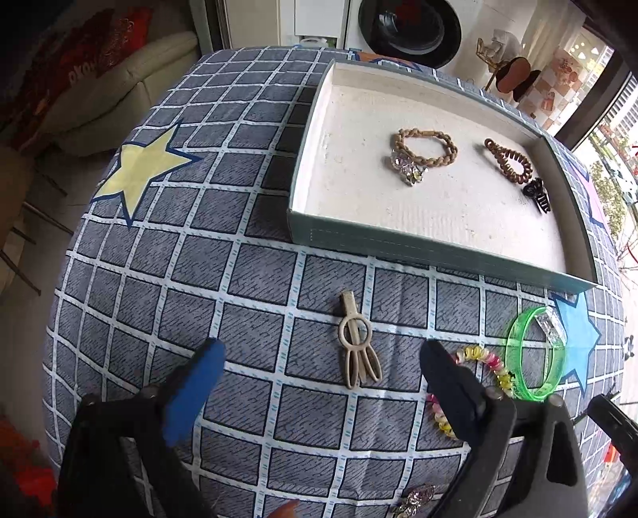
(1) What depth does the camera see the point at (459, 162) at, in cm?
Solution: 18.1 centimetres
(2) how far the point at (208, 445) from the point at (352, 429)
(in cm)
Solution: 8.6 centimetres
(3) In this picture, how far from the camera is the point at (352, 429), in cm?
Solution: 11.7 centimetres
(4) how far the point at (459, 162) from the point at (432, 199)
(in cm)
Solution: 6.3 centimetres
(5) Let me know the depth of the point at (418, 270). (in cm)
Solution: 15.0 centimetres
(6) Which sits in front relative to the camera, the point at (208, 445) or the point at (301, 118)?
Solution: The point at (208, 445)
